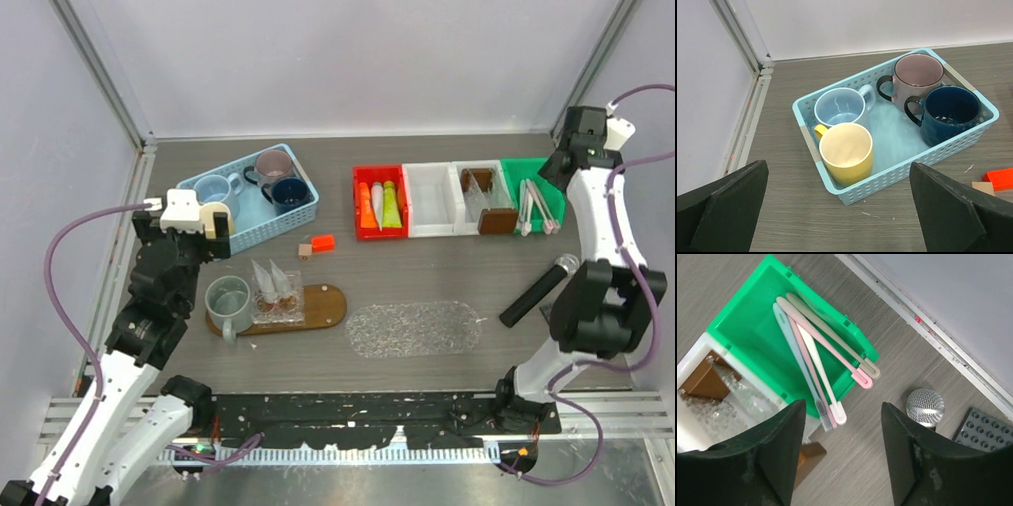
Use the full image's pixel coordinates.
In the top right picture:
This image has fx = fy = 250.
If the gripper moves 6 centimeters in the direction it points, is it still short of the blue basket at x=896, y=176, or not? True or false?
true
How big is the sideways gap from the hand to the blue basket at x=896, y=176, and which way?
right: 3.7 inches
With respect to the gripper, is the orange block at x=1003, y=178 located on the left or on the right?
right
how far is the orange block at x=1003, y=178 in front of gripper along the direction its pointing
4.4 inches
